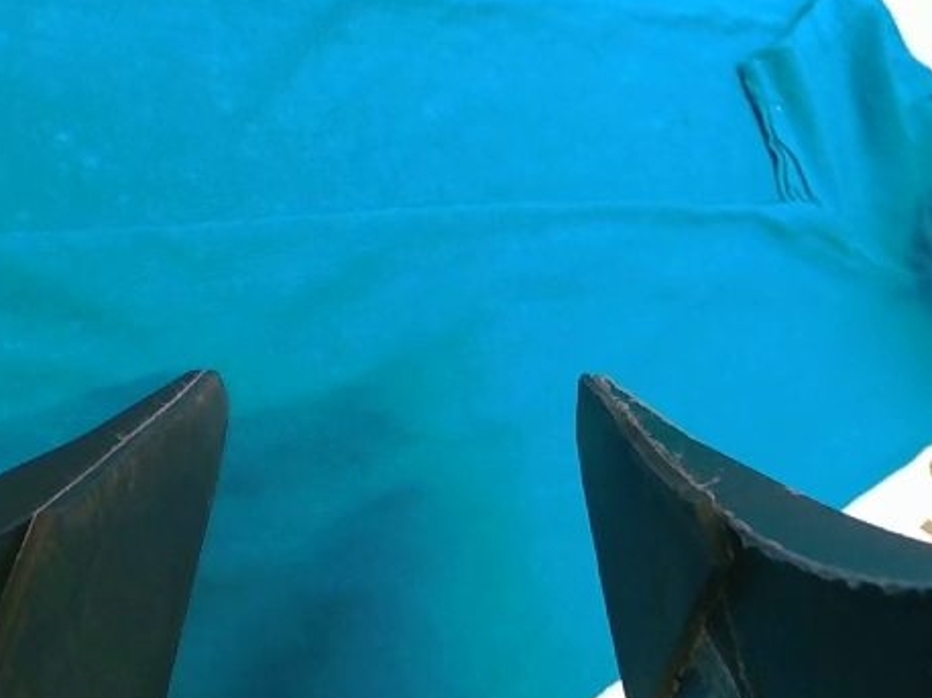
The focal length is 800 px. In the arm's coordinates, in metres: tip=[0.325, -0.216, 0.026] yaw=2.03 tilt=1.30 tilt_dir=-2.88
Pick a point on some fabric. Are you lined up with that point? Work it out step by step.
Fabric: at (412, 98)
Where the gripper would land if lowered straight down: (338, 414)
Offset right in the image ≈ 0.018 m
Offset up in the image ≈ 0.085 m
Image right, in the arm's axes = (cos(yaw), sin(yaw)) = (cos(2.03), sin(2.03)) = (-0.443, 0.896)
Image up, in the arm's axes = (-sin(yaw), cos(yaw)) = (-0.896, -0.443)
Move = offset right × image right + offset up × image up = 0.018 × (-0.443, 0.896) + 0.085 × (-0.896, -0.443) = (-0.084, -0.022) m
New position = tip + move = (0.325, -0.216) + (-0.084, -0.022) = (0.241, -0.238) m
Length of the move = √((-0.084)² + (-0.022)²) = 0.087 m
Lined up (within 0.02 m)? 0.087 ≥ 0.02, so no
